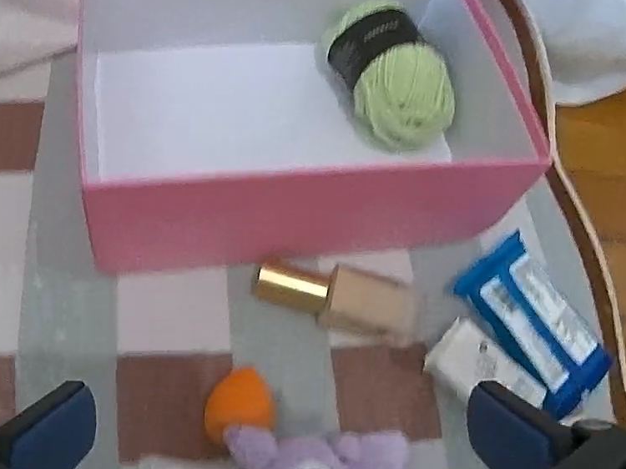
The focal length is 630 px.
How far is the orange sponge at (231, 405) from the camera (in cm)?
35.1
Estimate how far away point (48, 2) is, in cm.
43.6
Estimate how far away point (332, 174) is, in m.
0.324
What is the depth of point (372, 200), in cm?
35.5
